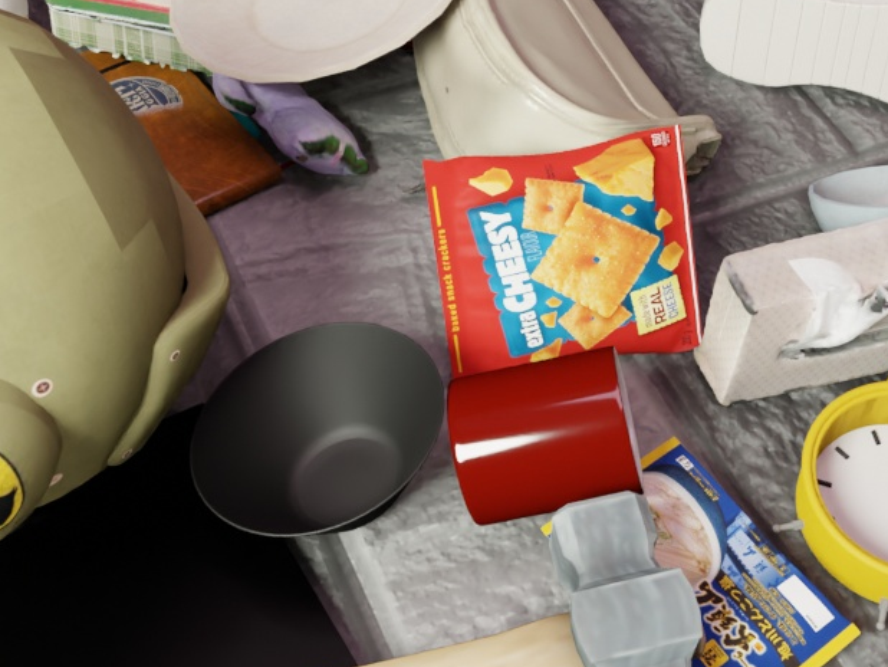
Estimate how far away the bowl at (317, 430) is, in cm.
64.2
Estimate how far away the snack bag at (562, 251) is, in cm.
71.6
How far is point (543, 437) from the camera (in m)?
0.623
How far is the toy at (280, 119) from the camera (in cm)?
80.1
